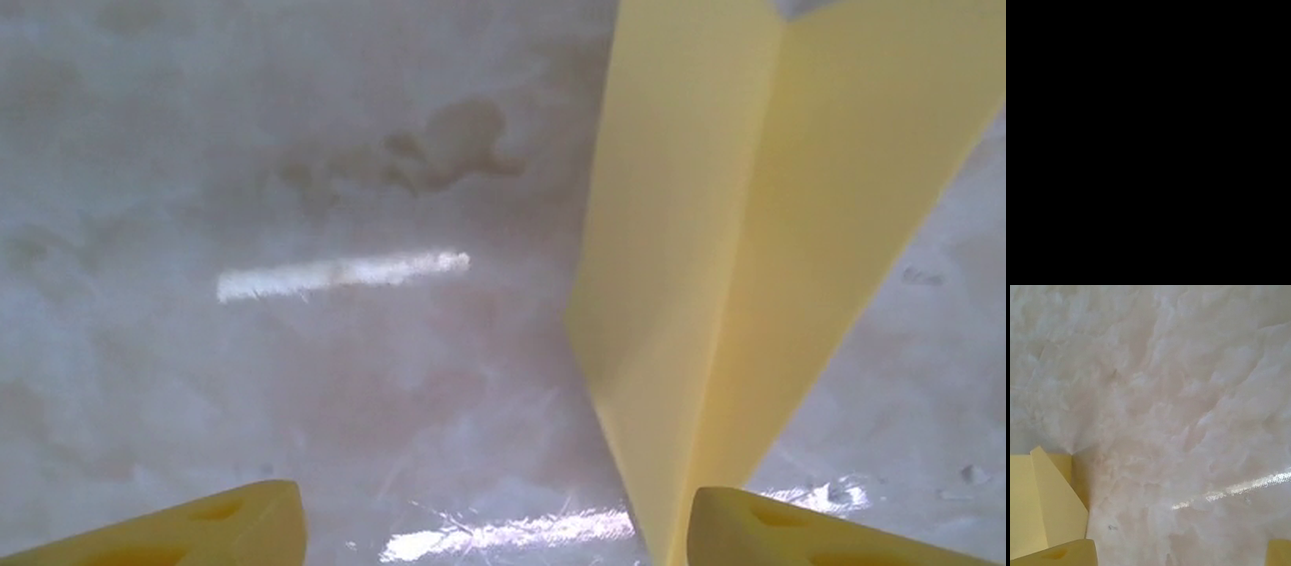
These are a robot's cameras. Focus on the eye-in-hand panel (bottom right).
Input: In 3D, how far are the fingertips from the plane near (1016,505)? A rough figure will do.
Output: 251 mm
